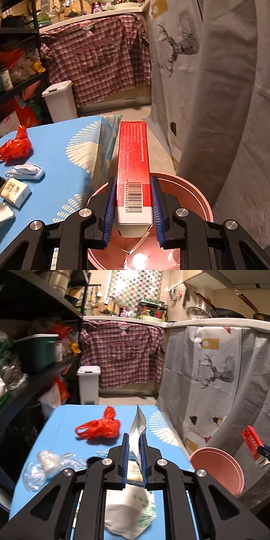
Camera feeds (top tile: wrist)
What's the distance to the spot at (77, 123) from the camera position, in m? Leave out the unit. 0.547
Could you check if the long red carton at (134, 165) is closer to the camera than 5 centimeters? no
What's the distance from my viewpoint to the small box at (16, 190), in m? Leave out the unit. 0.264
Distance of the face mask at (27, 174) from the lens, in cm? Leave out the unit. 31.6
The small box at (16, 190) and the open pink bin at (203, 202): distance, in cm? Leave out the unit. 38.4
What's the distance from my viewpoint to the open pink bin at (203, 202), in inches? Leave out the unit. 11.2
